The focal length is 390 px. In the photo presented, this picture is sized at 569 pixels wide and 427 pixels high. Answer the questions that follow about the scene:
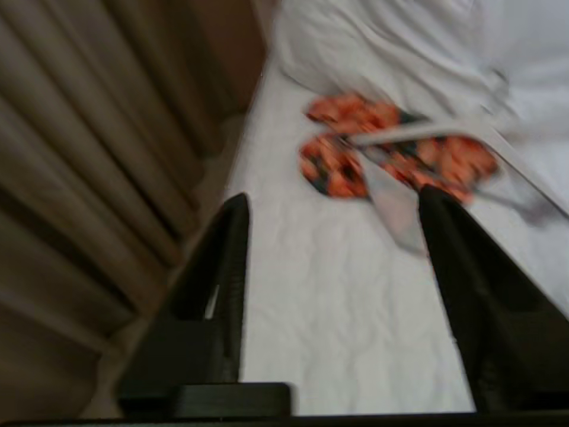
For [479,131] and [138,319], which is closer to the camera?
[479,131]

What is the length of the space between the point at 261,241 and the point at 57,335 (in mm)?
886

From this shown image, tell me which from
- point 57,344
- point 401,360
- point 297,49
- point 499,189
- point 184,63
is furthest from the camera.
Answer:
point 184,63

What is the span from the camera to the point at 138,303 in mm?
1416

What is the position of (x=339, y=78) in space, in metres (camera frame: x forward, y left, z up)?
(0.927, -0.133, 0.325)

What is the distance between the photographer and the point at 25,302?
117.1 cm

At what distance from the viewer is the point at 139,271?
1.349 meters

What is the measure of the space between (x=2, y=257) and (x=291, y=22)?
1056mm

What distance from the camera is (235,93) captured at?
1.996m

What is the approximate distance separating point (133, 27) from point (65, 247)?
2.769 feet

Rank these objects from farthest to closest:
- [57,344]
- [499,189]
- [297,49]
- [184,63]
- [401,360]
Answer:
1. [184,63]
2. [57,344]
3. [297,49]
4. [499,189]
5. [401,360]

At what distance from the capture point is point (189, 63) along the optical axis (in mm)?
1736

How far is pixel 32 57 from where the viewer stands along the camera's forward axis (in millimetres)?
1094

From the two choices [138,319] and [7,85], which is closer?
[7,85]

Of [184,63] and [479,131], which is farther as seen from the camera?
[184,63]

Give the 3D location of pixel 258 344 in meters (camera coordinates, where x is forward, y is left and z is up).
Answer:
(0.654, 0.045, -0.223)

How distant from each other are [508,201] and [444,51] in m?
0.319

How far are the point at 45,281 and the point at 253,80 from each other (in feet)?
4.248

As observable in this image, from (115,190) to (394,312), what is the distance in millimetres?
1053

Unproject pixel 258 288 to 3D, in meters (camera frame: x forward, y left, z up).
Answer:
(0.723, 0.049, -0.141)

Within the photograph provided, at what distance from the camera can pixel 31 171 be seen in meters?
1.058

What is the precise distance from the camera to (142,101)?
1496 millimetres

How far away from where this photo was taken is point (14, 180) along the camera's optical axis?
106.2 centimetres
